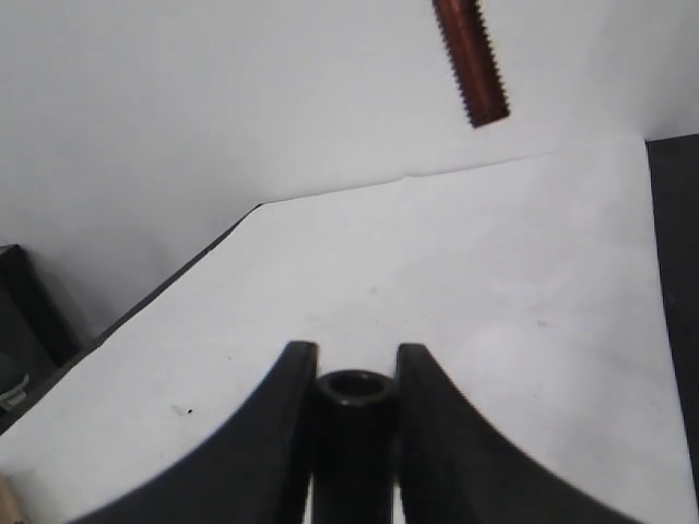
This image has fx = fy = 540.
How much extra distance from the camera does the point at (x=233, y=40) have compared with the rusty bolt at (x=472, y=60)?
The gap is 68.9 centimeters.

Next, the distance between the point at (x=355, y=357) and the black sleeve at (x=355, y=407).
36.2 centimeters

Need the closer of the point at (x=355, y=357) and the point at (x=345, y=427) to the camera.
The point at (x=345, y=427) is nearer the lens.

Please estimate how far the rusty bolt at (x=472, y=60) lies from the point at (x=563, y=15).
The distance is about 59.8 centimeters.

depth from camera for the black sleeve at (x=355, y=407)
10.1 centimeters.

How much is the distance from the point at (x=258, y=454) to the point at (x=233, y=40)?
Around 81.3 centimeters, point to point.

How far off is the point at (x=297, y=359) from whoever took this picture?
Looks like 10.5 centimeters.

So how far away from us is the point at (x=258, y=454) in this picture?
I'd say 7.4 centimeters.

